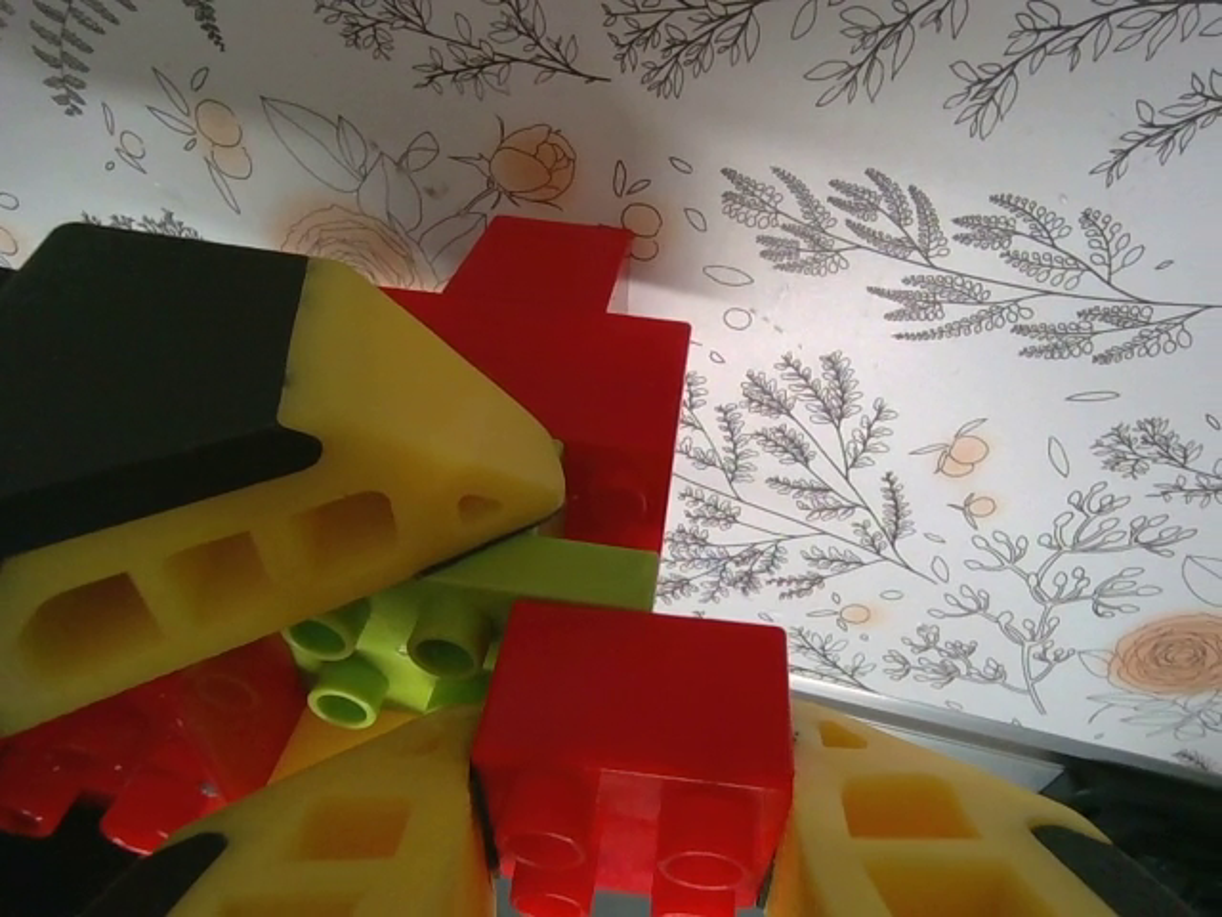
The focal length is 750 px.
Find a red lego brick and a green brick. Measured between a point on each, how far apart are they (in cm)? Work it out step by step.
Red lego brick: at (640, 717), depth ~ 7.7 cm
Green brick: at (411, 650), depth ~ 8.8 cm
Difference in the image plane ~ 2.7 cm
Depth difference = 8.8 - 7.7 = 1.1 cm
Distance = sqrt(difference in the image plane**2 + depth difference**2) = sqrt(2.7**2 + 1.1**2) = 2.9 cm
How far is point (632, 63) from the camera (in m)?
0.145
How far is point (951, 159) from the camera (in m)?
0.147
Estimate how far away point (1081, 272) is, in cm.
15.6
